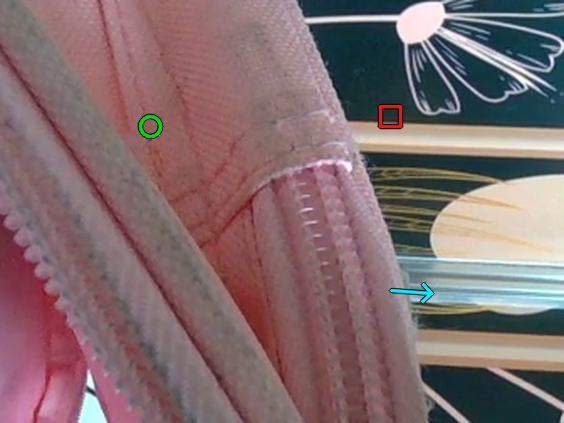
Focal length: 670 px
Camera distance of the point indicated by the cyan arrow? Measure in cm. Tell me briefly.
Roughly 78.3cm from the viewpoint.
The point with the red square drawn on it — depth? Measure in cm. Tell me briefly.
Close to 56.3cm.
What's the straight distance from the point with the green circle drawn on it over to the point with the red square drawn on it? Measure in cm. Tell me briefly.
48.4cm
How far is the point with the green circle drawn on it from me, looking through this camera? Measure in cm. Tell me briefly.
It's about 9.7cm away.
